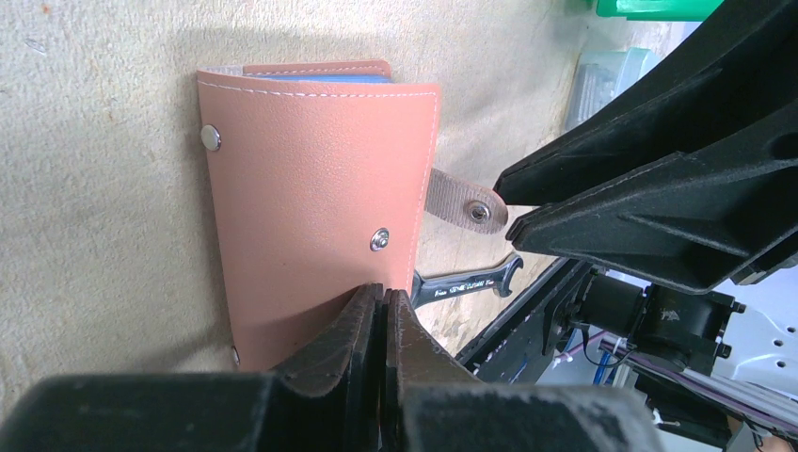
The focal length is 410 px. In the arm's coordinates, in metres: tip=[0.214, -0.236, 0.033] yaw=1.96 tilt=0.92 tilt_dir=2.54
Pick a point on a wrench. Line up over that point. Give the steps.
Wrench: at (447, 286)
Where the gripper would land: (333, 269)
Error right in the image ≈ 0.082 m
Error up in the image ≈ -0.045 m
Image right, in the arm's axes = (cos(yaw), sin(yaw)) = (cos(1.96), sin(1.96)) = (-0.379, 0.925)
Image up, in the arm's axes = (-sin(yaw), cos(yaw)) = (-0.925, -0.379)
Move = error right * image right + error up * image up = 0.082 * (-0.379, 0.925) + (-0.045) * (-0.925, -0.379) = (0.011, 0.093) m
Target = tip + move = (0.214, -0.236) + (0.011, 0.093) = (0.225, -0.143) m
Length of the move = sqrt(0.011^2 + 0.093^2) = 0.094 m
Lined up already (within 0.02 m)? 0.094 >= 0.02, so no
